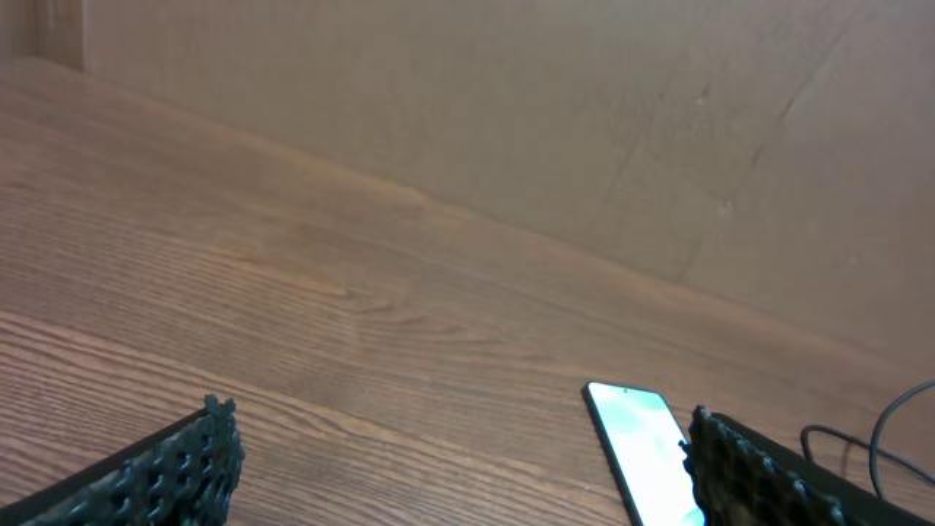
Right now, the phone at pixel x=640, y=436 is 12.0 in from the gripper tips.
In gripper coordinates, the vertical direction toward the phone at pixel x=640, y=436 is down.
